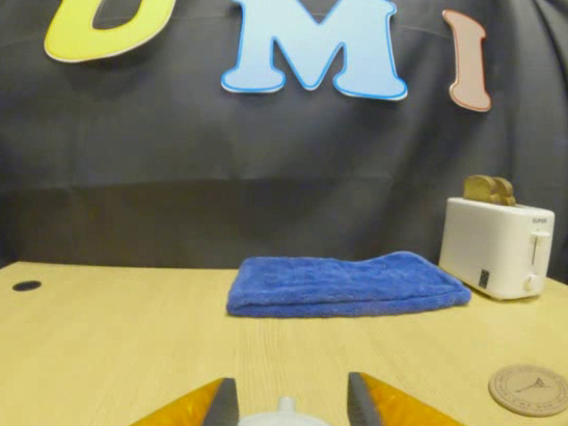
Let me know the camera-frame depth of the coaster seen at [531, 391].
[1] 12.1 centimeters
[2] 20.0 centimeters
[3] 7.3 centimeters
2
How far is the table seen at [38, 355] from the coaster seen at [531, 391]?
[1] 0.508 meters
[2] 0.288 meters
1
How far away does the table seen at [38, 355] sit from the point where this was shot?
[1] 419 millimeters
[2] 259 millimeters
2
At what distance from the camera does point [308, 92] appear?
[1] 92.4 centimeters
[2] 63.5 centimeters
2
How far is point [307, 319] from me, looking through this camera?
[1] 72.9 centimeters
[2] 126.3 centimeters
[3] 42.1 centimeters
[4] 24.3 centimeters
3
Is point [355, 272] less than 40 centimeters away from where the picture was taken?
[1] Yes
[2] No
2
